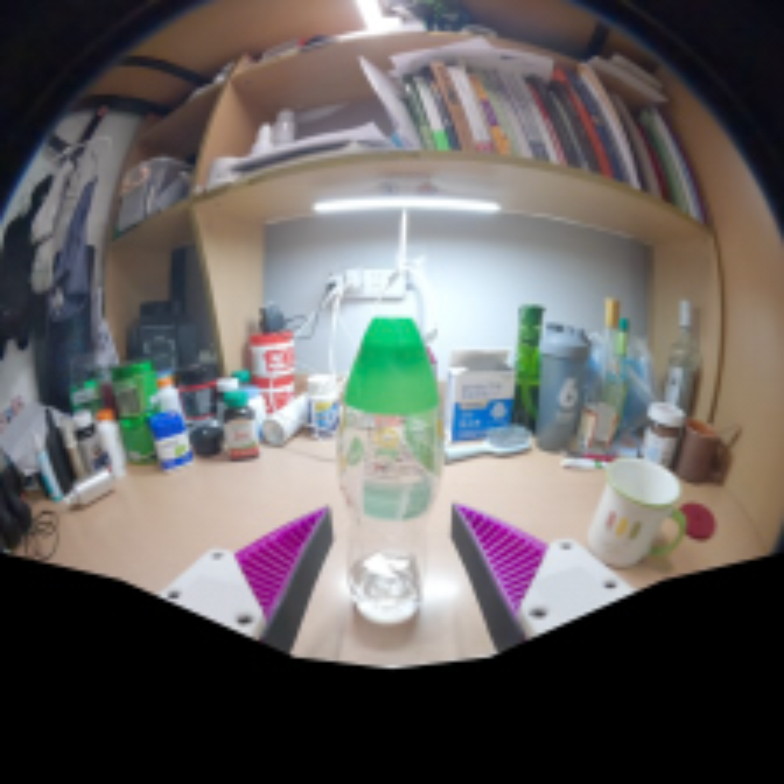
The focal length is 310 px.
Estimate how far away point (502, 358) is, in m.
0.53
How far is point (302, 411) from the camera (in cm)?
56.9
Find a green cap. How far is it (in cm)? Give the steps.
Pixel: (390, 372)
Endpoints: (392, 320), (392, 414)
Span in pixels = 414 - 320 = 94 px
True span ≈ 4.9 cm
Distance = focal length * true span / span in pixels = 310 * 4.9 / 94 = 16.2 cm
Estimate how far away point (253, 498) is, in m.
0.36
